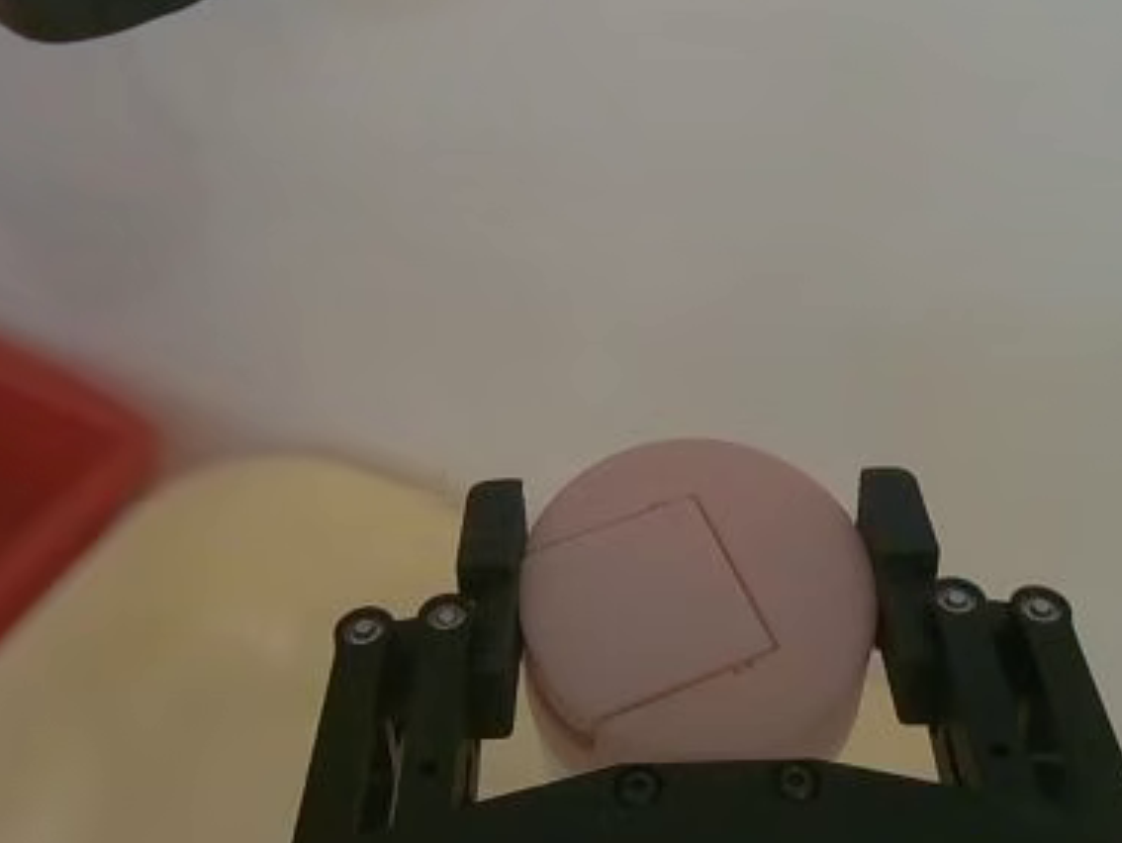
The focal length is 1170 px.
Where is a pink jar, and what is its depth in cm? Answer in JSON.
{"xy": [654, 636], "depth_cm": 15.3}
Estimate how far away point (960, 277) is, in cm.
31.1
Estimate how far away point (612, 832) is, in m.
0.112
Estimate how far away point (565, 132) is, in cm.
31.5
